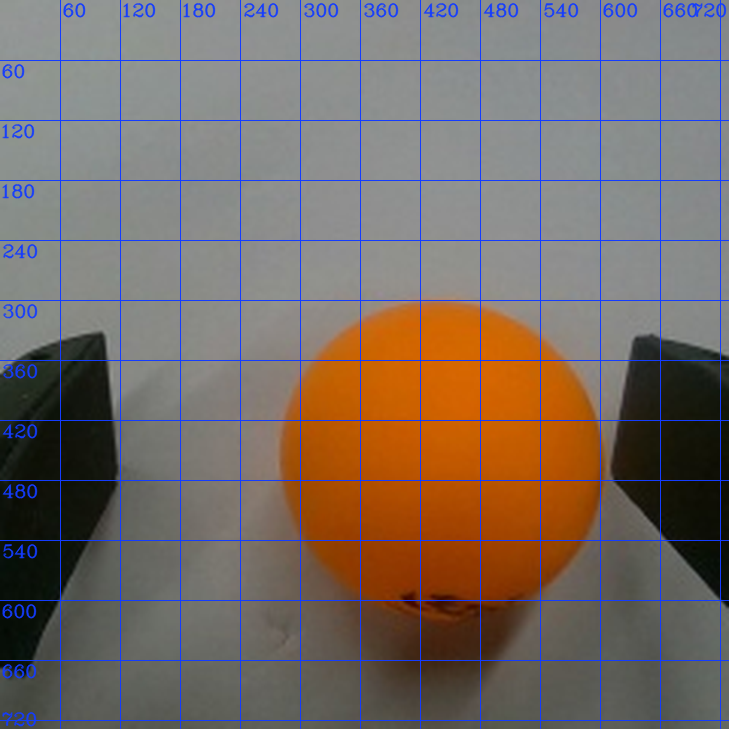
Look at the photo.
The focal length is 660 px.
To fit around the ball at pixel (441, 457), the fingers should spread 0.037 meters.
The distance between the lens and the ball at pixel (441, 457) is 0.071 meters.
